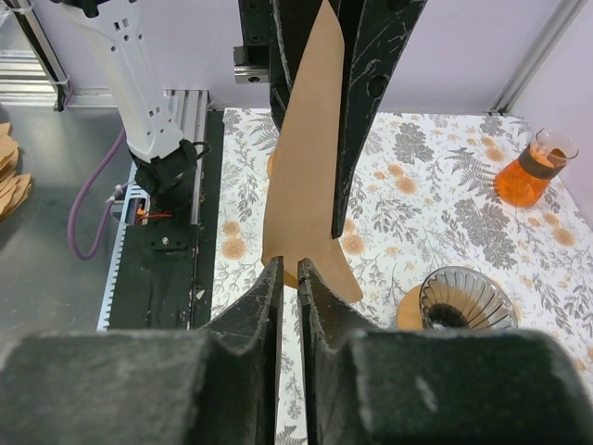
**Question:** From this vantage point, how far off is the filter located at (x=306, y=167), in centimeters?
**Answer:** It's roughly 15.0 cm from the lens.

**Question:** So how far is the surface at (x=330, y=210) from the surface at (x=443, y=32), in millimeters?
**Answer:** It's about 757 mm.

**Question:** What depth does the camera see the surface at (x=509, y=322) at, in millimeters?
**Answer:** 401 mm or so.

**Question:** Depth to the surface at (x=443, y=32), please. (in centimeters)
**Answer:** It's about 74.8 cm away.

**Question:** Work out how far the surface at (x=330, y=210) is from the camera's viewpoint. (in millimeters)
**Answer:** Somewhere near 169 mm.

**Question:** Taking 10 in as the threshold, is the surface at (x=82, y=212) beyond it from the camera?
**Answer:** Yes

